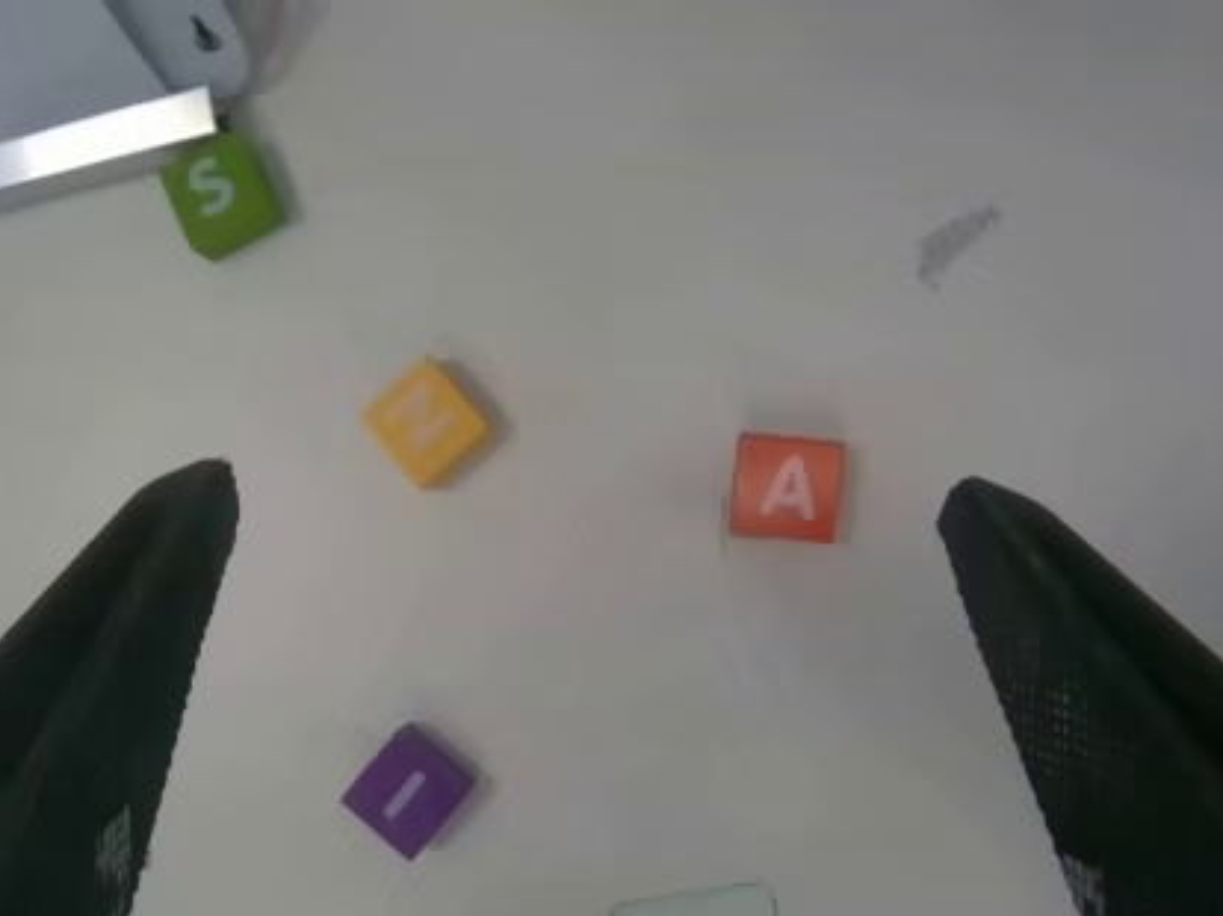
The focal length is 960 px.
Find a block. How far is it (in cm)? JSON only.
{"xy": [787, 491], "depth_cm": 27.8}
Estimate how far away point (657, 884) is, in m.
0.300
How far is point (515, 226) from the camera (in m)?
0.305
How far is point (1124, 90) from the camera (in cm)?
27.7
